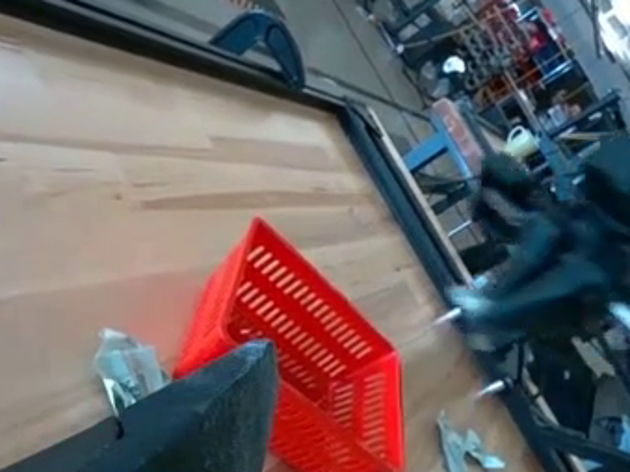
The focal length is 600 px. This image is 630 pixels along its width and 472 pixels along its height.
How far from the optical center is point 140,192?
0.410 meters

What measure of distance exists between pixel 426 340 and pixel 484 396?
0.379ft

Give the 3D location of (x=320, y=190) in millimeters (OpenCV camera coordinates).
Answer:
(8, -47, 646)

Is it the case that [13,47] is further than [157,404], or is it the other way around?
[13,47]

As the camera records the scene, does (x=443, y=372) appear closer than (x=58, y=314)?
No

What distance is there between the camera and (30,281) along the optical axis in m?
0.308

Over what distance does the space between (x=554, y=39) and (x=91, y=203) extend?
4.104m

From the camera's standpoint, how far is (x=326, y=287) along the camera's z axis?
1.353 feet

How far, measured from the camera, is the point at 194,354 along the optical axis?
31.8cm

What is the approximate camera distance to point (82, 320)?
0.318 meters

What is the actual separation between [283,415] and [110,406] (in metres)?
0.087

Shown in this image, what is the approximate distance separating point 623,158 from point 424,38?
4.059 m

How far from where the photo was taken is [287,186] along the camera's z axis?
585mm

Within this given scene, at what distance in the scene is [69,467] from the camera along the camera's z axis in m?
0.067

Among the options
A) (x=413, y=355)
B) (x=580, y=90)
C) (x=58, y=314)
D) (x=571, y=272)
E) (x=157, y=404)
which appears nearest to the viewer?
(x=157, y=404)

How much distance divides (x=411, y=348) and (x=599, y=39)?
12.931 ft

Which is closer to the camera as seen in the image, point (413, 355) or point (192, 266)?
point (192, 266)

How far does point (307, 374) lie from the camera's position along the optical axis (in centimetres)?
43.7

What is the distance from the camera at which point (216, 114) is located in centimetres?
54.9

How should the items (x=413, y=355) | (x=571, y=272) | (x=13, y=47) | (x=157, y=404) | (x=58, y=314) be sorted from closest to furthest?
(x=157, y=404), (x=58, y=314), (x=571, y=272), (x=13, y=47), (x=413, y=355)

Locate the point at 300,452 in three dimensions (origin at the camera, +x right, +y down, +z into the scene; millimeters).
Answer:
(-8, 128, 352)

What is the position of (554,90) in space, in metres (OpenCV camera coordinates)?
(1.595, -0.975, 3.870)

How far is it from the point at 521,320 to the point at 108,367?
22.0cm
